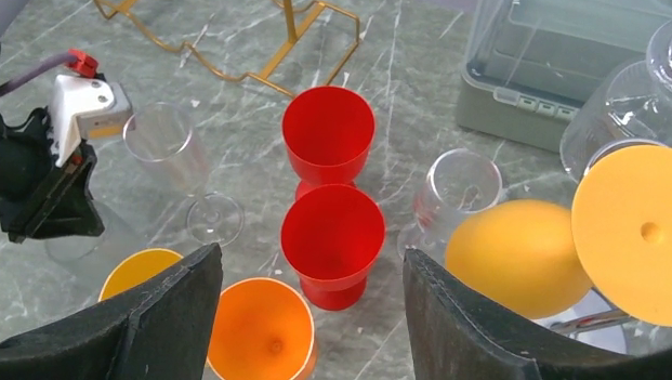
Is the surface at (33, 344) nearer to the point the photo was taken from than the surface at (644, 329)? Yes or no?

Yes

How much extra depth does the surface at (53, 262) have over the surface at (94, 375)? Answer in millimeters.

471 millimeters

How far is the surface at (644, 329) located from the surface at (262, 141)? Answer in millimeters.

490 millimeters

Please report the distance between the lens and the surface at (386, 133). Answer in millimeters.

610 millimeters

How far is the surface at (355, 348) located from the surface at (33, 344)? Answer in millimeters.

459 millimeters

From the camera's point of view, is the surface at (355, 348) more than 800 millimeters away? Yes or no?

No

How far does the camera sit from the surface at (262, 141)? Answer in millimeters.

604 millimeters

